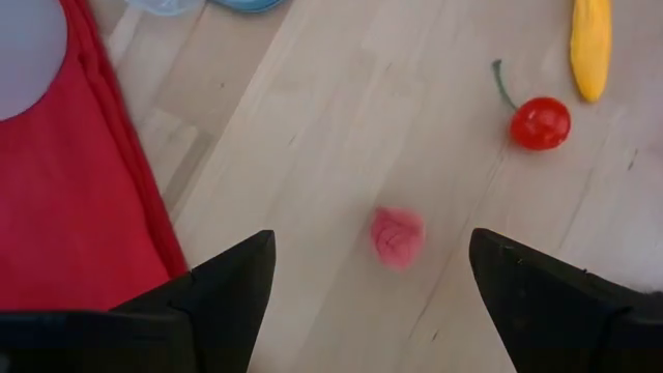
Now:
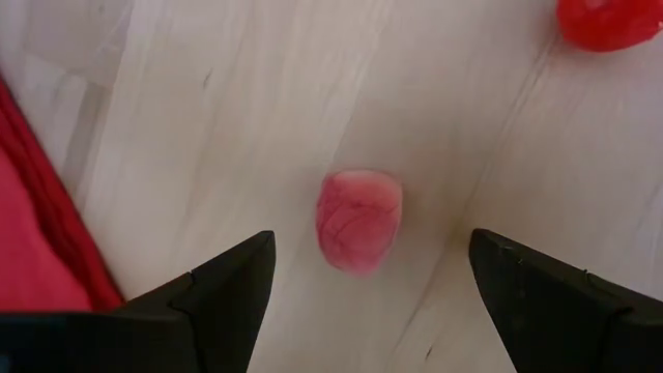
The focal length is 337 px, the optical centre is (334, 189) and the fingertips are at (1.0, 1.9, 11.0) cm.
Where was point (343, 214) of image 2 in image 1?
[391, 229]
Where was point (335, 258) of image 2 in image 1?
[386, 256]
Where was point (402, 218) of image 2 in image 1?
[426, 235]
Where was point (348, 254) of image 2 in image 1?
[395, 253]
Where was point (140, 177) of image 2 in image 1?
[228, 201]
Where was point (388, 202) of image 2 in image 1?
[418, 224]
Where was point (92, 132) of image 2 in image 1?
[195, 166]
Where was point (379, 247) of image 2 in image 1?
[413, 251]
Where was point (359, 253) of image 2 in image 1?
[402, 254]
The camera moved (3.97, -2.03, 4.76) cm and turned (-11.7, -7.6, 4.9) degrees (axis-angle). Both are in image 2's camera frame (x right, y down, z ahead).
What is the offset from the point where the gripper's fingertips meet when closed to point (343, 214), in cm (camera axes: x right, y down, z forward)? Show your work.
Match in image 1: (391, 229)
Lens distortion: small
Without the rotation = (391, 229) rotated by (11.7, 7.6, -4.9) degrees = (439, 153)
Parallax in x = 439 - 343 = 96 px
Pixels from centre = 439 - 334 = 105 px
Depth = (focal length * move right - pixels from centre * move ahead) / parallax = (337 * 3.97 - 105 * 4.76) / 96 = (1337.89 - 499.8) / 96 = 838.09 / 96 = 8.7 cm
Right of the camera = (x - centre x) * depth / focal length = (343 - 334) * 8.7 / 337 = 0.2 cm
Down from the camera = (y - centre y) * depth / focal length = (214 - 189) * 8.7 / 337 = 0.6 cm
Offset = (right, down, depth) - fingertips = (0.2, 0.6, 8.7) - (1.0, 1.9, 11.0) = (-0.8, -1.3, -2.3) cm
Between the fingers? no
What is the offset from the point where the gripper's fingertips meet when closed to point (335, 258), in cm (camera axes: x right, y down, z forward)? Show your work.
Match in image 1: (386, 256)
Lens distortion: small
Without the rotation = (386, 256) rotated by (11.7, 7.6, -4.9) degrees = (434, 181)
Parallax in x = 434 - 335 = 99 px
Pixels from centre = 434 - 334 = 100 px
Depth = (focal length * move right - pixels from centre * move ahead) / parallax = (337 * 3.97 - 100 * 4.76) / 99 = (1337.89 - 476) / 99 = 861.89 / 99 = 8.7 cm
Right of the camera = (x - centre x) * depth / focal length = (335 - 334) * 8.7 / 337 = 0.0 cm
Down from the camera = (y - centre y) * depth / focal length = (258 - 189) * 8.7 / 337 = 1.8 cm
Offset = (right, down, depth) - fingertips = (0.0, 1.8, 8.7) - (1.0, 1.9, 11.0) = (-1.0, -0.1, -2.3) cm
Between the fingers? yes
